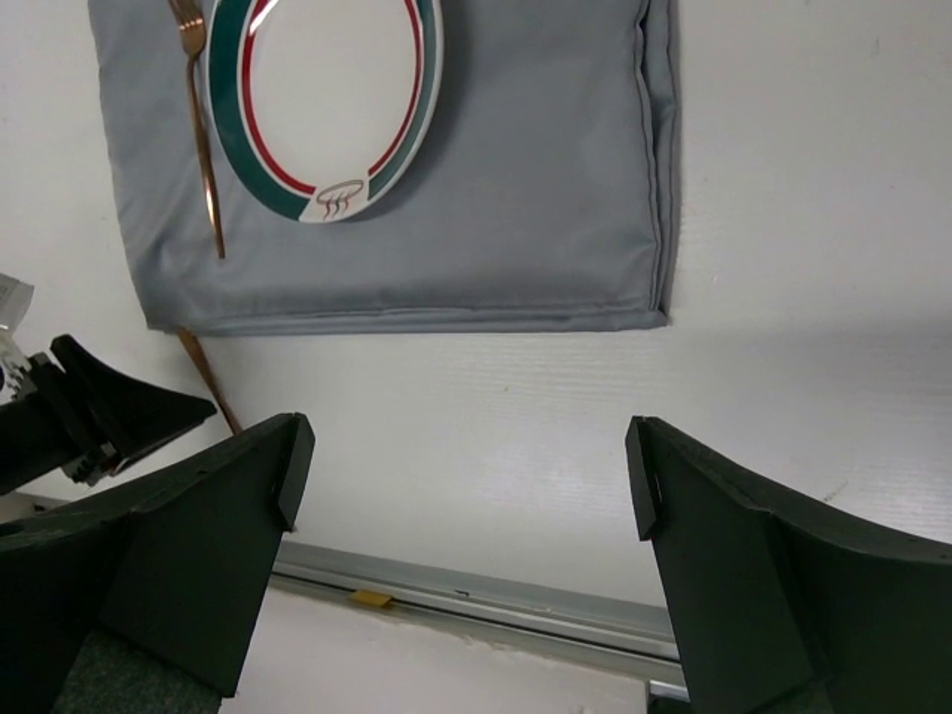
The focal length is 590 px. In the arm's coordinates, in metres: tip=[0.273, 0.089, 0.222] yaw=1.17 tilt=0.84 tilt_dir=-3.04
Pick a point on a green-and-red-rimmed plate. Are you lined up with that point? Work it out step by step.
Green-and-red-rimmed plate: pixel (325, 85)
Where the gripper would land if lowered straight down: (656, 334)
Error right in the picture: about -0.225 m
Error up in the picture: about 0.159 m
Picture right, in the arm's axes = (cos(yaw), sin(yaw)) = (cos(1.17), sin(1.17)) = (0.390, 0.921)
Picture up, in the arm's axes = (-sin(yaw), cos(yaw)) = (-0.921, 0.390)
Move = error right * picture right + error up * picture up = -0.225 * (0.390, 0.921) + 0.159 * (-0.921, 0.390) = (-0.234, -0.145) m
Target = tip + move = (0.273, 0.089) + (-0.234, -0.145) = (0.039, -0.056) m
Distance to move = sqrt((-0.234)^2 + (-0.145)^2) = 0.275 m
Lined up (within 0.02 m)? 0.275 >= 0.02, so no
